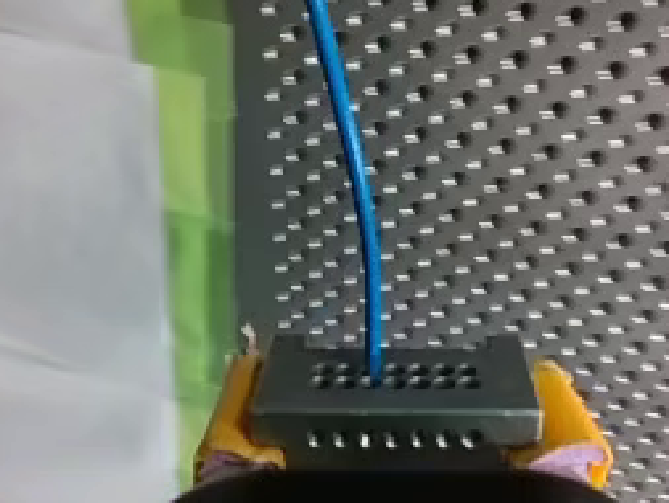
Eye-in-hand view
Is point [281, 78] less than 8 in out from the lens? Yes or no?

no

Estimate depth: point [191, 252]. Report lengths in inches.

17.9 in

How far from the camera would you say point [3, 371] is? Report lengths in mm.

593 mm

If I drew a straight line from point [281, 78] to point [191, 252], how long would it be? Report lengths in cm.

12.6 cm

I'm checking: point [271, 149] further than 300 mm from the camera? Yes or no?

yes

